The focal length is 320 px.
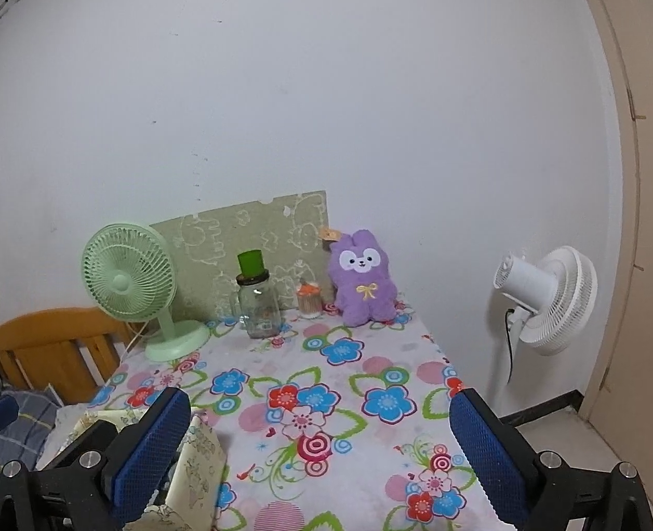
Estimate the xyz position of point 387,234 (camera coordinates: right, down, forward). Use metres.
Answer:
(0.154, -0.079, 0.796)

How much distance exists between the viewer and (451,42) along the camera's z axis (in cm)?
65.1

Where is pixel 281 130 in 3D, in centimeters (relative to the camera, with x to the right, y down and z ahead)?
(-10.3, -32.2, 70.5)

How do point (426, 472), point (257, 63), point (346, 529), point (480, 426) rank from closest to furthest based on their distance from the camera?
point (480, 426)
point (346, 529)
point (426, 472)
point (257, 63)

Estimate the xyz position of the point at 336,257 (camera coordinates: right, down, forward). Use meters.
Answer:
(0.024, -0.018, 0.731)

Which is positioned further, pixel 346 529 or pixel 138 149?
pixel 138 149

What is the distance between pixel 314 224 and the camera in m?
0.777

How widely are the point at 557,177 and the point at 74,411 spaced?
1.532 m

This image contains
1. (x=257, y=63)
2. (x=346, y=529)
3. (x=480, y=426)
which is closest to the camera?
(x=480, y=426)

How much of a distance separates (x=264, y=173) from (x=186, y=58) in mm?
381

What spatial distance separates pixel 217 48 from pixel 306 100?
0.885 feet

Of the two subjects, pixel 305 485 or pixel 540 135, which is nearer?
pixel 305 485

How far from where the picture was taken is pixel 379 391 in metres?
0.469

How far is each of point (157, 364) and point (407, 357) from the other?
0.539m

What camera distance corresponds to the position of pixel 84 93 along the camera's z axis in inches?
23.68

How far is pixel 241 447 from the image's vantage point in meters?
0.383

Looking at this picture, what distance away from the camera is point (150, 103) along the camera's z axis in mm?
645

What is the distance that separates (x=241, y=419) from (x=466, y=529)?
358mm

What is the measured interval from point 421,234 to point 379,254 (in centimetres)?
15.5

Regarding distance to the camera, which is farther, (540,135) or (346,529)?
(540,135)

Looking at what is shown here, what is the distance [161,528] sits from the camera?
7.76 inches

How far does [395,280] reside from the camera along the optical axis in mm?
829

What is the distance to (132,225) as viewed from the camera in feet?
1.722
